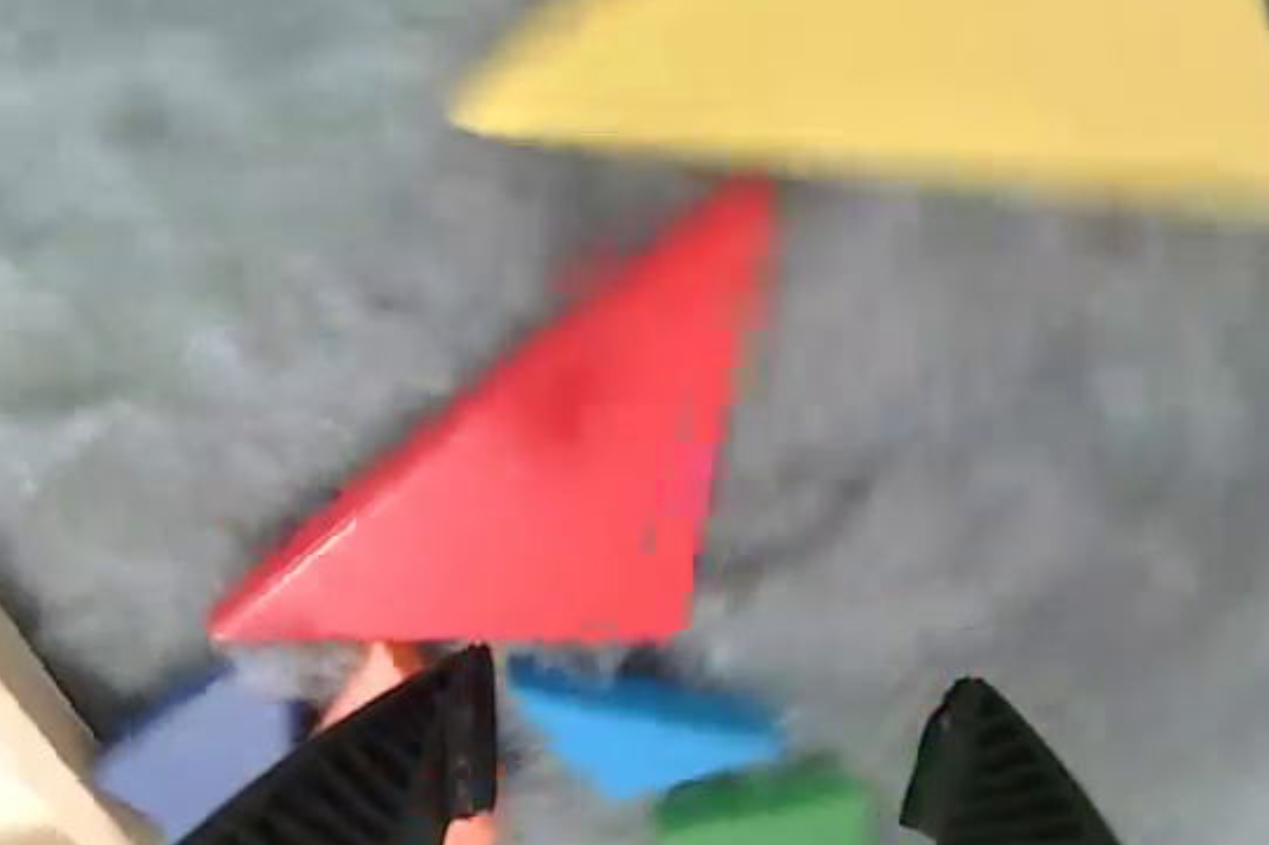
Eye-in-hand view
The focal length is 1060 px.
- Would a rightward swipe starting at the large yellow triangle at <1087, 73>, as seen by the camera, head toward the blue triangle at <640, 738>?
- no
- Towing the blue triangle at <640, 738> and the large yellow triangle at <1087, 73> away from the lens together, is the large yellow triangle at <1087, 73> the trailing one?
- yes
- If the camera may only move in a straight line, which of the large yellow triangle at <1087, 73> or the blue triangle at <640, 738> is the longer trip to bump?
- the blue triangle
- Going to the red triangle at <539, 511> after the large yellow triangle at <1087, 73>, would the gripper head left or right?
- left
